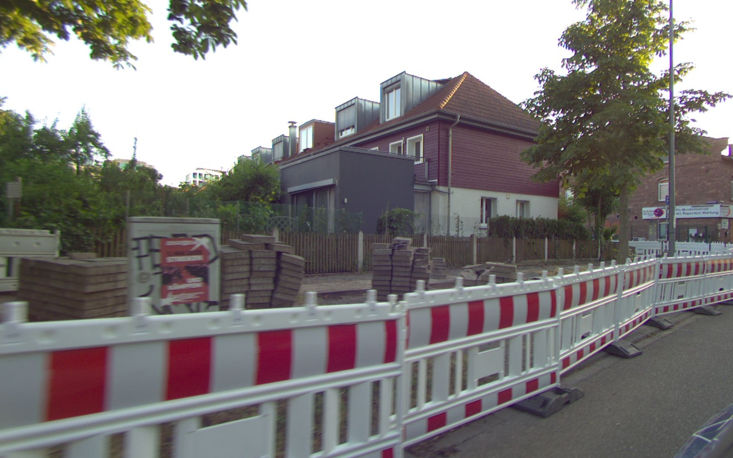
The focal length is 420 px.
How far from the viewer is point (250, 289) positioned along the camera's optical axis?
532 centimetres

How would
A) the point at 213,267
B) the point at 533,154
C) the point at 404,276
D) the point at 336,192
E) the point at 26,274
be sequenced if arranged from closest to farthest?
1. the point at 213,267
2. the point at 26,274
3. the point at 404,276
4. the point at 533,154
5. the point at 336,192

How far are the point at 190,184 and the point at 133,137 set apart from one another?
24.7 ft

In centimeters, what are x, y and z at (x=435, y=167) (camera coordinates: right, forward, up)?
(288, 1727, 246)

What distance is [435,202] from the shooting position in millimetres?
17426

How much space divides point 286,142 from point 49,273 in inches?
1167

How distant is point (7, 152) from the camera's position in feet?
57.1

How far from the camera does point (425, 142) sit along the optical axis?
17.8 m

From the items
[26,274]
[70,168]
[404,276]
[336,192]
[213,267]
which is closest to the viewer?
[213,267]

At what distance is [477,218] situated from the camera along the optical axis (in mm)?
18356

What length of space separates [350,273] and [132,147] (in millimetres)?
10024

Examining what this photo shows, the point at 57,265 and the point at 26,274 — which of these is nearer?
the point at 57,265

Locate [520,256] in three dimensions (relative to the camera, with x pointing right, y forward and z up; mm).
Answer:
(6358, 17059, -1089)

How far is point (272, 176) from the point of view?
18.8 meters

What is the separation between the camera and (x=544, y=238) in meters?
18.3

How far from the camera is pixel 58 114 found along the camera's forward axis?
1663 cm

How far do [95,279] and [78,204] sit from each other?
557 cm

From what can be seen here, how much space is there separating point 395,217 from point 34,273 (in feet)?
31.1

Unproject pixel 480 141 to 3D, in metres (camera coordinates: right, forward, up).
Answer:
(5.06, 18.33, 3.73)

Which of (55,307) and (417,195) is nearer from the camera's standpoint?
(55,307)

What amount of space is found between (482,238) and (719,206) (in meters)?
30.8

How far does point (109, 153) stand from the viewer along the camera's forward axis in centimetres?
1827

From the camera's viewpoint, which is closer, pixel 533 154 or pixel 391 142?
pixel 533 154
